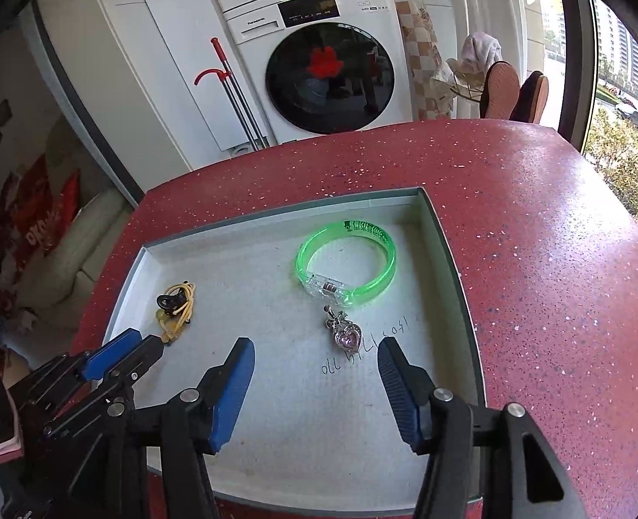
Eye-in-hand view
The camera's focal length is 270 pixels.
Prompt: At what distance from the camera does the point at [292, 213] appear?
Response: 22.1 centimetres

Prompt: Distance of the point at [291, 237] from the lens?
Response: 23.6 centimetres

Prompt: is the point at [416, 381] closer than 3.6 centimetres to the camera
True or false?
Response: False

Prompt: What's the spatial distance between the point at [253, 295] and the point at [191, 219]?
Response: 18.0 centimetres

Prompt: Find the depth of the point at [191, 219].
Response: 31.9 centimetres

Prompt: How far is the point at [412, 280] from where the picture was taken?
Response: 18.1 centimetres

